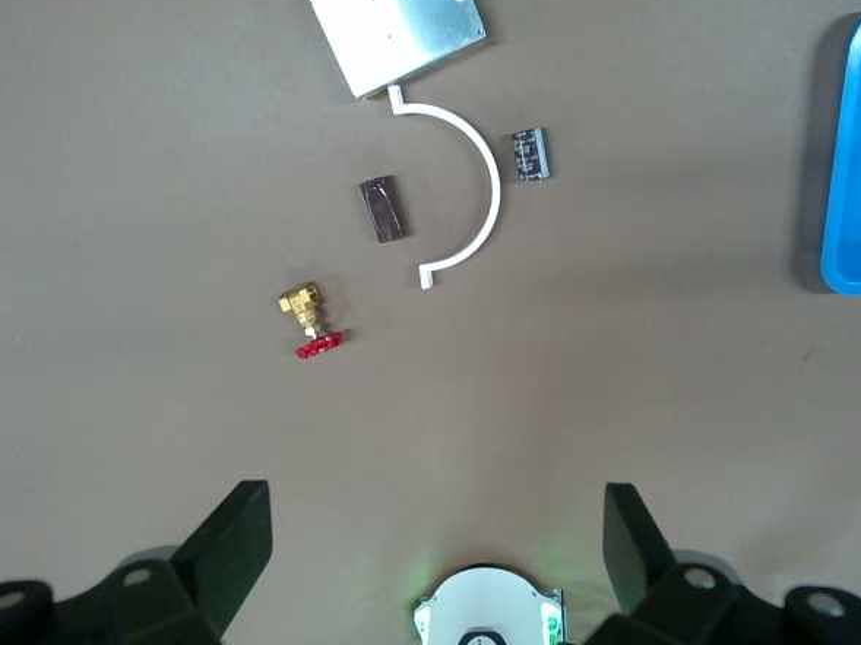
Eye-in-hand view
Which way should I jog the tool to line it up with the curved white plastic bracket, left or right?
Answer:
Left
From the fingertips, how far forward (along the gripper axis) is the curved white plastic bracket? Round it.
Answer:
Approx. 38 centimeters
